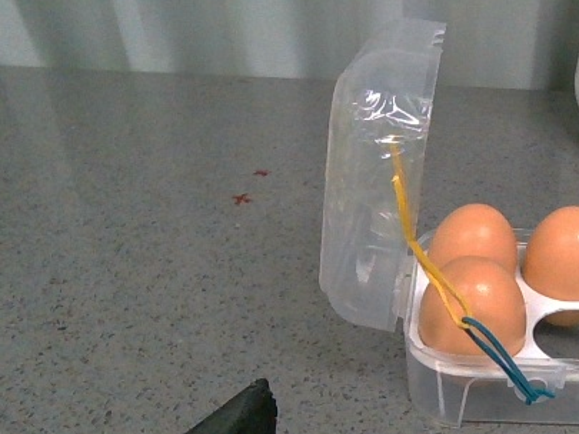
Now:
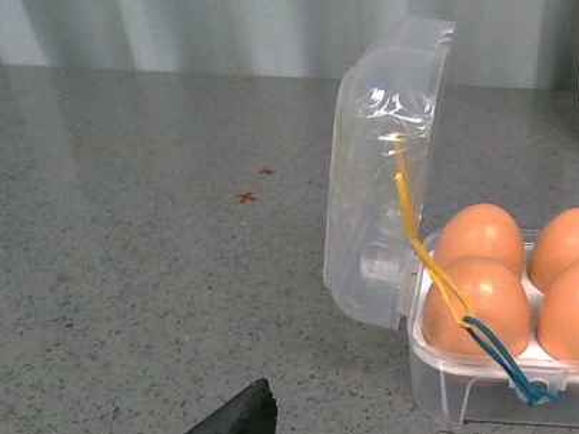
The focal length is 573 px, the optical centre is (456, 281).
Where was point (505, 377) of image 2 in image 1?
[503, 377]
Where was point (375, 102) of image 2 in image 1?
[371, 104]
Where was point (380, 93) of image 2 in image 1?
[376, 95]
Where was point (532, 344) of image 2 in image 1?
[529, 344]
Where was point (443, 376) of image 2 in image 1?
[441, 377]
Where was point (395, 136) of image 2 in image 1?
[391, 138]
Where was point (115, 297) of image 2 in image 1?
[108, 300]
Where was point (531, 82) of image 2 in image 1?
[526, 82]
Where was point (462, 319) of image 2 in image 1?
[460, 319]
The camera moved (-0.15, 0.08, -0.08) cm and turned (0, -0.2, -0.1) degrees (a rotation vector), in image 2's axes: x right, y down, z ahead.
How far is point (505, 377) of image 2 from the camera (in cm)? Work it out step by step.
Match in image 1: (503, 377)
Lens distortion: small
Without the rotation = (503, 377) rotated by (0, 0.2, 0.1) degrees = (505, 377)
Shift in x = 505 − 505 = 0 px, too small to triangulate
Depth ≈ 21.1 cm
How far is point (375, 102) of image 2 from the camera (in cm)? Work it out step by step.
Match in image 1: (371, 104)
Lens distortion: small
Without the rotation = (371, 104) rotated by (0, 0.2, 0.1) degrees = (373, 104)
Shift in x = 373 − 375 = -2 px, too small to triangulate
Depth ≈ 16.2 cm
